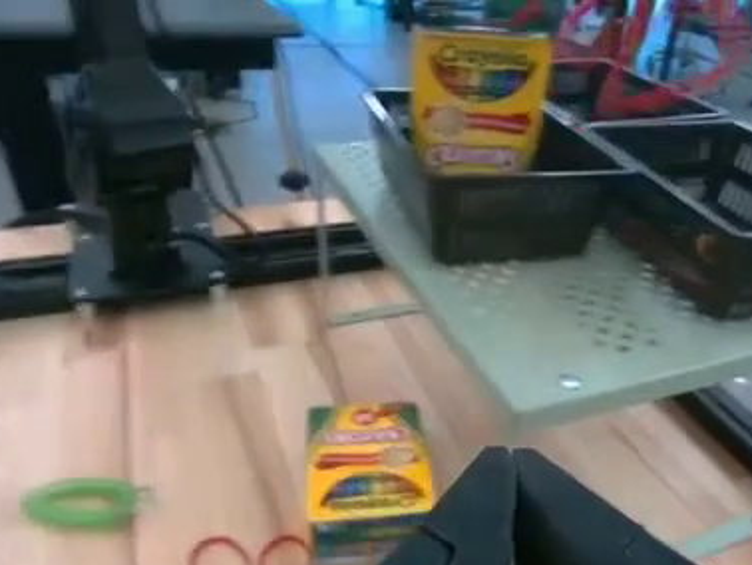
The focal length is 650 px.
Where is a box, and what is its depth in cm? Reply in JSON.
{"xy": [373, 498], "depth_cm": 36.9}
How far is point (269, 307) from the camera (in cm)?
57.6
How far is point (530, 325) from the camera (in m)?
0.297
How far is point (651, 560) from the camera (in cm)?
6.7
